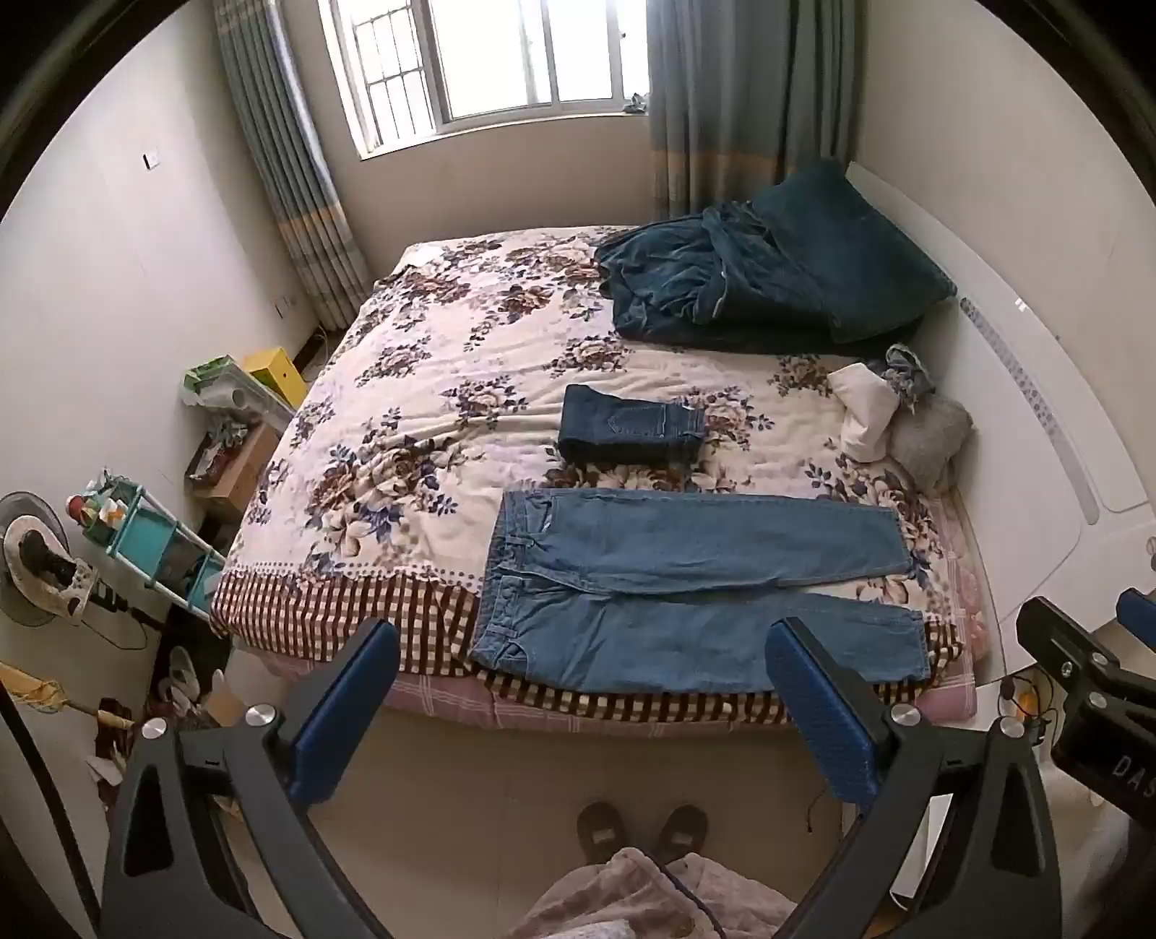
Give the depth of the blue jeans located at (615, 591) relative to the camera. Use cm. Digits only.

80.6

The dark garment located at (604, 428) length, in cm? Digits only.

31.7

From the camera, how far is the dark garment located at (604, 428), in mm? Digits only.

962

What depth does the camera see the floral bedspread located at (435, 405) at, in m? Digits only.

1.167

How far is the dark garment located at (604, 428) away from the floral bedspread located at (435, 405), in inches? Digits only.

19.9

